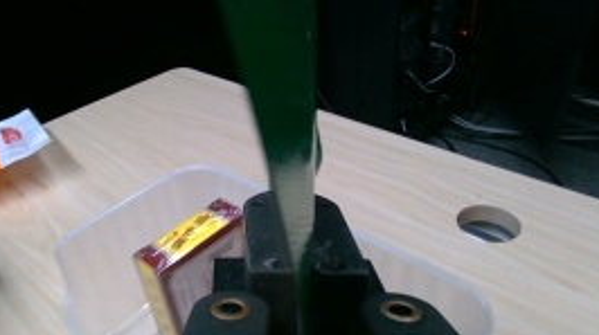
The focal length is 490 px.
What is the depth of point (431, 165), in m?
0.495
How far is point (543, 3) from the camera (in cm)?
136.7
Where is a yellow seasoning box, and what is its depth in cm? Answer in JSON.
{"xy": [174, 261], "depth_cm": 23.3}
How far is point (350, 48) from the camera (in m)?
1.508
